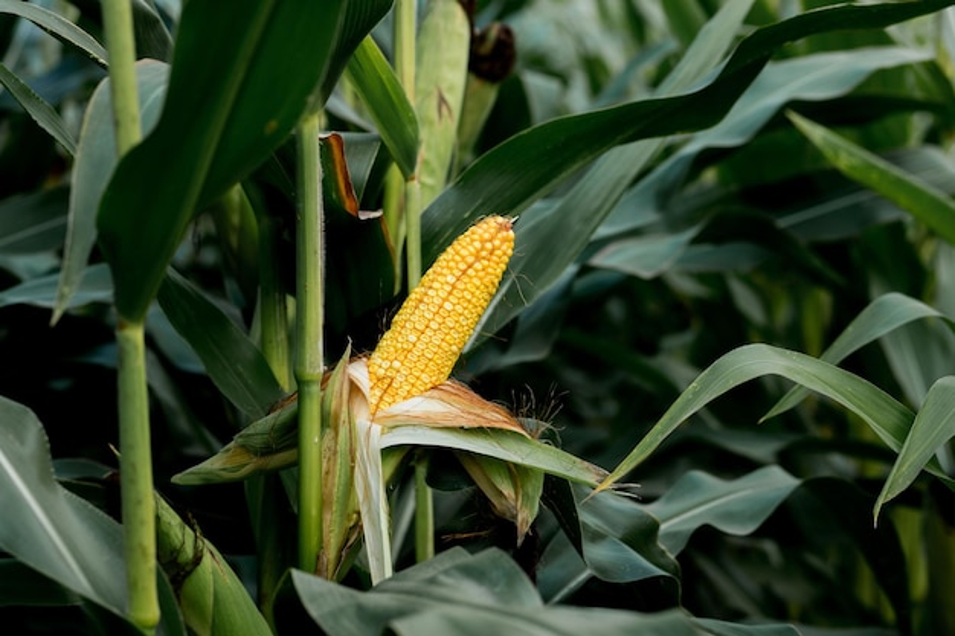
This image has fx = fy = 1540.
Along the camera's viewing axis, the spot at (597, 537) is forty-seven inches out.
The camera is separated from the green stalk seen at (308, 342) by forty-one inches.
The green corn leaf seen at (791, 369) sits forty-four inches from the camera.
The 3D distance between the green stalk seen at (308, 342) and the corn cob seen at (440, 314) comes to four inches.
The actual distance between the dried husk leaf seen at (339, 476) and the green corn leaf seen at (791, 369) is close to thirteen inches.
